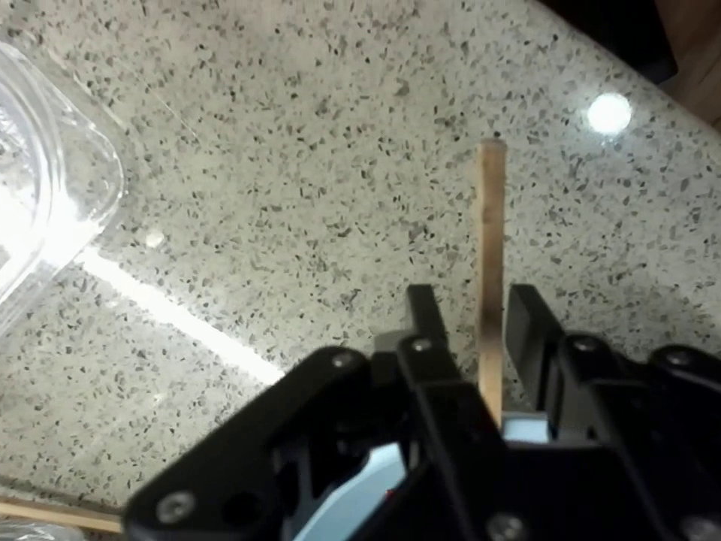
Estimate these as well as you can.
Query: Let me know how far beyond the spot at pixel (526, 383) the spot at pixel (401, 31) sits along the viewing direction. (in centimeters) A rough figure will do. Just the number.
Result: 8
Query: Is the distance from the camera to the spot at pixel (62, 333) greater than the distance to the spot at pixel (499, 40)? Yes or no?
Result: yes
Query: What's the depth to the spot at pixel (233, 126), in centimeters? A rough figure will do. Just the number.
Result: 25
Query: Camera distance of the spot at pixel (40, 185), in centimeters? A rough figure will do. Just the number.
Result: 26
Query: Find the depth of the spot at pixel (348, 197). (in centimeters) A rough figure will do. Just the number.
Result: 25
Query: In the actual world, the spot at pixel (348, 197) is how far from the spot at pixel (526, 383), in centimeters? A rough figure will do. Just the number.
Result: 13
